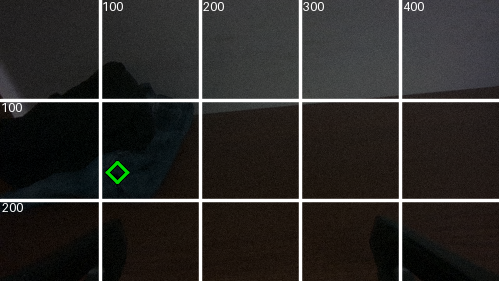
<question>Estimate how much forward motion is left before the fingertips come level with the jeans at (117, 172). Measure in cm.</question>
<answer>21.4 centimeters</answer>
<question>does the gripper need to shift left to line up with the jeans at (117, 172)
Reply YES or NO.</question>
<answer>YES</answer>
